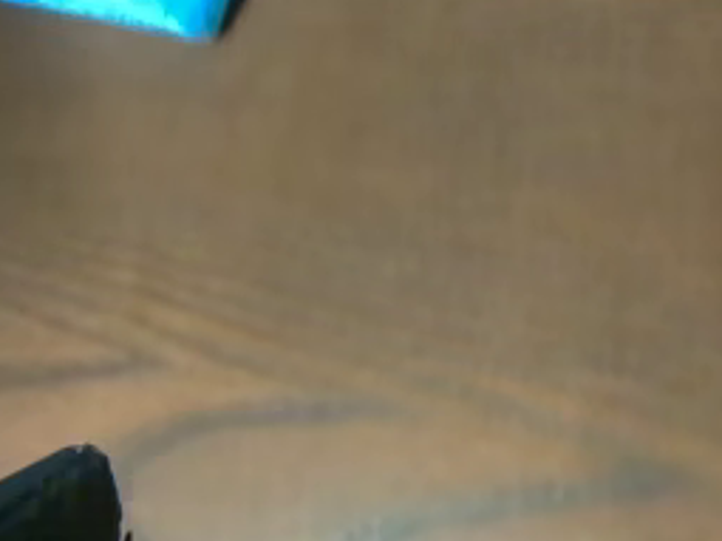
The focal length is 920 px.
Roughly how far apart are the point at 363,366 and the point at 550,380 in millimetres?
67

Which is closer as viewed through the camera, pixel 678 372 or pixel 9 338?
pixel 678 372

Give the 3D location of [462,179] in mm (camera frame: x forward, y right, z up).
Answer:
(339, 39, 33)

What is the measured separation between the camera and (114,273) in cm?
38.4

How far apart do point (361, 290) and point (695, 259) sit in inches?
4.70

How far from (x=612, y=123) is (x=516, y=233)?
0.05 m

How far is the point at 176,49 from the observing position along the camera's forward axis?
0.41m

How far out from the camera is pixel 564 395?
298 mm

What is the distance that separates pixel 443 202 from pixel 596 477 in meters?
0.11

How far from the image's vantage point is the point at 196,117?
397mm

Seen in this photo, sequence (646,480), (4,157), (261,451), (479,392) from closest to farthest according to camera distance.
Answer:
(646,480) < (479,392) < (261,451) < (4,157)

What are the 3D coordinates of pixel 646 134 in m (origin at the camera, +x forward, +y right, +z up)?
(0.317, 0.103, 0.049)

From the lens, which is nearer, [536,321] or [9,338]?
[536,321]

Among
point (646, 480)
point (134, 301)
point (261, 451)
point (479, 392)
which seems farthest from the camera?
point (134, 301)

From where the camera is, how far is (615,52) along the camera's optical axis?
33.3 centimetres

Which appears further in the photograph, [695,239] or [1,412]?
[1,412]

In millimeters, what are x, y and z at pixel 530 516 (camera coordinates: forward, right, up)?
(289, 54, -77)

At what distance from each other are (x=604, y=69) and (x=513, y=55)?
0.04 metres

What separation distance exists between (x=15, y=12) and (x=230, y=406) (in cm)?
23.3

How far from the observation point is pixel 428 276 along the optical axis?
1.088ft

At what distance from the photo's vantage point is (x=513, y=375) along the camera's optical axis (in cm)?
30.7

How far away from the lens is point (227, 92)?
0.40 m

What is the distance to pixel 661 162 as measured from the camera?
1.019 feet
